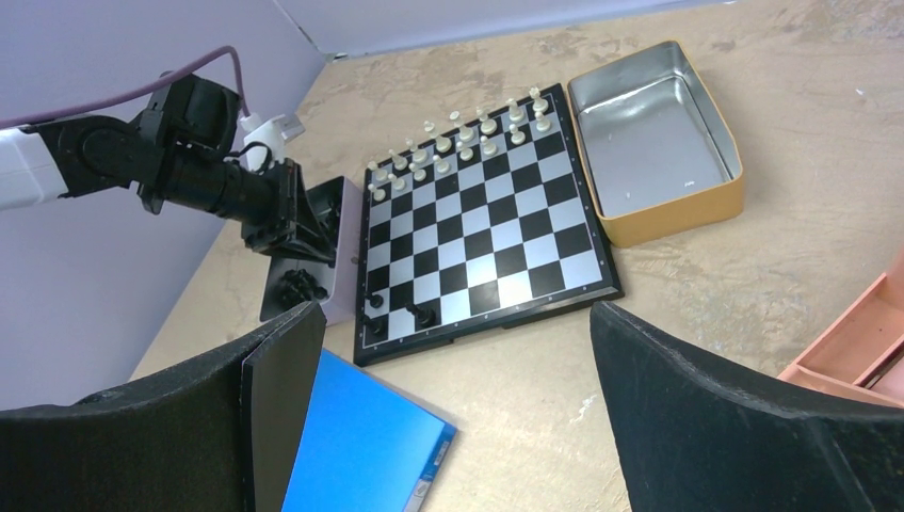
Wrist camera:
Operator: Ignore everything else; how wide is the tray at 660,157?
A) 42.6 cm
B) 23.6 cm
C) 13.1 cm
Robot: C)
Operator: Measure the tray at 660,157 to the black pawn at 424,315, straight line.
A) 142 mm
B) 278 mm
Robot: B)
